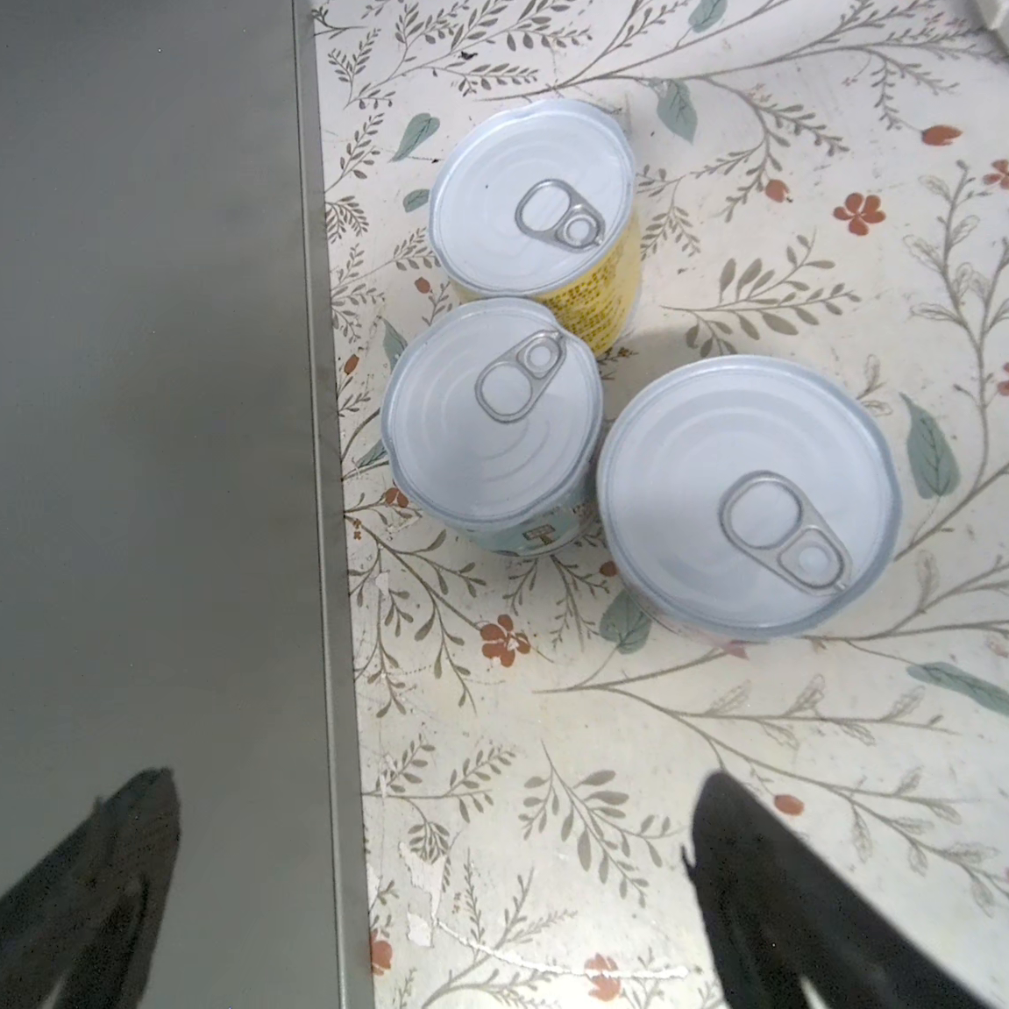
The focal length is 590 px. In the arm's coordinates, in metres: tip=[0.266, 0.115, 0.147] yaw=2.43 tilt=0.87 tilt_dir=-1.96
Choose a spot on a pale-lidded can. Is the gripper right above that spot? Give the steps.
Pale-lidded can: at (496, 393)
Where the gripper would land: (558, 741)
Gap right in the picture ≈ -0.003 m
Gap up in the picture ≈ 0.104 m
Picture right, in the arm's axes = (cos(yaw), sin(yaw)) = (cos(2.43), sin(2.43)) = (-0.757, 0.653)
Picture up, in the arm's axes = (-sin(yaw), cos(yaw)) = (-0.653, -0.757)
Move = gap right × picture right + gap up × picture up = -0.003 × (-0.757, 0.653) + 0.104 × (-0.653, -0.757) = (-0.066, -0.081) m
Target = tip + move = (0.266, 0.115) + (-0.066, -0.081) = (0.200, 0.034) m
Distance to move = √((-0.066)² + (-0.081)²) = 0.104 m
Lined up (within 0.02 m)? 0.104 ≥ 0.02, so no
